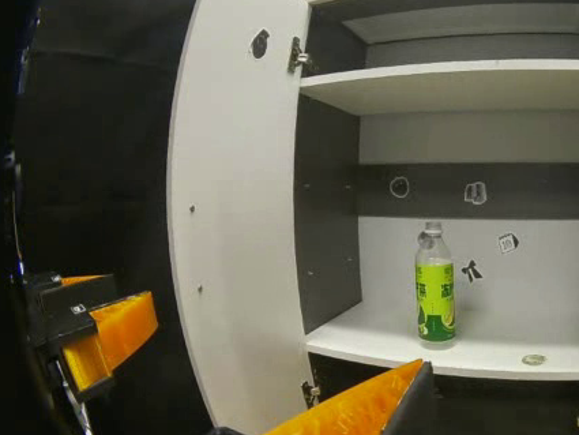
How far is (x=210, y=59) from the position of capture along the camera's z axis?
0.491 m

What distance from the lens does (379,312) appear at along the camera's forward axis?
2.634ft

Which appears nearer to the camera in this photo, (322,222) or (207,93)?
(207,93)

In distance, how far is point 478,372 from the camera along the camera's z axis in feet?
1.669

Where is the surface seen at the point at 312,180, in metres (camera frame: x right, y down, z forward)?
(0.041, -0.071, 0.732)

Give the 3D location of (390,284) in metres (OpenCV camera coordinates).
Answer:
(0.218, 0.163, 0.867)

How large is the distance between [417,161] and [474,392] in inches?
21.87

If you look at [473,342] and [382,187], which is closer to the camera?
[473,342]

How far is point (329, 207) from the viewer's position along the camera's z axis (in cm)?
78.1

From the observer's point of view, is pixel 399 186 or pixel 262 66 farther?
pixel 399 186

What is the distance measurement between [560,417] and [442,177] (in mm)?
589

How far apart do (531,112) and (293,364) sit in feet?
2.249

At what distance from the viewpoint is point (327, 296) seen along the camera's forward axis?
0.774 metres

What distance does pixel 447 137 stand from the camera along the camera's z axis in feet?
2.510

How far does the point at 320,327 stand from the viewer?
0.753m

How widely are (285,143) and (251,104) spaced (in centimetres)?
10.8

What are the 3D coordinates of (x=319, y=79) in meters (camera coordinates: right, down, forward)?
(0.029, -0.244, 0.634)

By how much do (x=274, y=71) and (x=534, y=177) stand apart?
0.532 m

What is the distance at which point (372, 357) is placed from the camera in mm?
612

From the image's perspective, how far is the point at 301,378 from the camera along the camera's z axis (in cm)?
67.5

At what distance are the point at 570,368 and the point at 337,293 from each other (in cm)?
46.2
